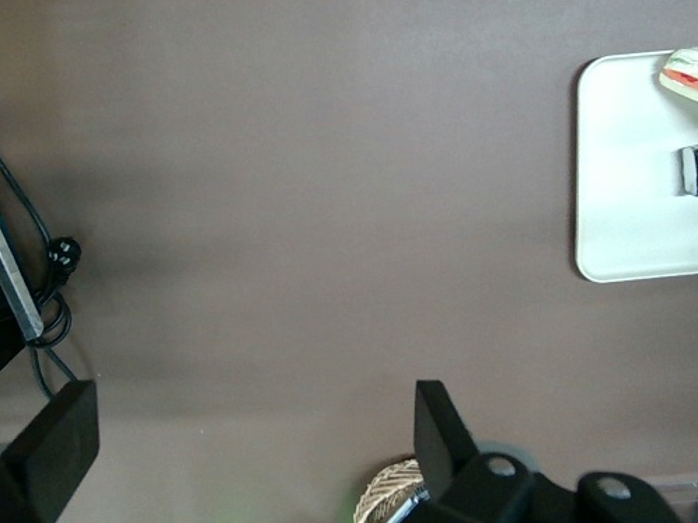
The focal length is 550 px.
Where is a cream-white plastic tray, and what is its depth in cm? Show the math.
Pixel: (644, 227)
Edges: (667, 52), (667, 275)
Size in pixels = 275 - 52 = 223 px
Physical size ≈ 25.5 cm
Depth = focal length × physical size / size in pixels = 550 × 25.5 / 223 = 62.9 cm
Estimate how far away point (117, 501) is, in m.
0.69
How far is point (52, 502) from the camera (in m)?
0.11
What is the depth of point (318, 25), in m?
0.57
